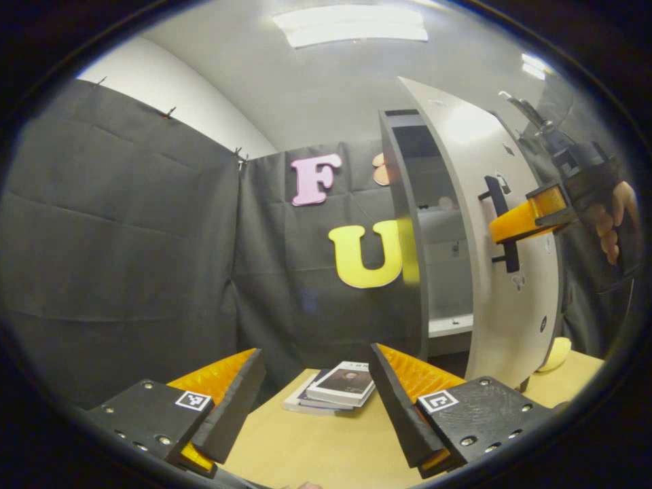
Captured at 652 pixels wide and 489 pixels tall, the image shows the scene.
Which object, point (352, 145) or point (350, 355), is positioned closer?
point (350, 355)

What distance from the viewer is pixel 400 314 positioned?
0.900 metres

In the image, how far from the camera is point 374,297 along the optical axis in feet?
3.124

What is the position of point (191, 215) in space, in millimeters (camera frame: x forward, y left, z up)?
(902, 651, 163)

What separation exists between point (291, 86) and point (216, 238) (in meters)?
2.043

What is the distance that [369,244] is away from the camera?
103.6 centimetres

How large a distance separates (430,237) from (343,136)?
106.66 inches

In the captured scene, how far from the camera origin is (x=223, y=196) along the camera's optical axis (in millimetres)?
1154

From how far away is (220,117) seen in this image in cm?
163.7

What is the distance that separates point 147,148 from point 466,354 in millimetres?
1619

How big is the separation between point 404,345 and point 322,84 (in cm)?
266.9

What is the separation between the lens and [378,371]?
0.379 feet

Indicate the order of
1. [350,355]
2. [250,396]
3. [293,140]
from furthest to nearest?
[293,140] → [350,355] → [250,396]

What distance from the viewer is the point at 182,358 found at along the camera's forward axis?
643 mm

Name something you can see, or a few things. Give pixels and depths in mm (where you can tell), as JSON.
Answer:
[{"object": "wooden table", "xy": [304, 441]}, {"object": "pale grey cabinet door", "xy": [511, 319]}, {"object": "dark cabinet", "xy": [414, 231], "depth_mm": 462}]

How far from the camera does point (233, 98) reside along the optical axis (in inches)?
69.64

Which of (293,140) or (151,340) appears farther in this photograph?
(293,140)

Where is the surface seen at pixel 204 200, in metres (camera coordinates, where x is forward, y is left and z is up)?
(0.997, 0.643, 0.267)
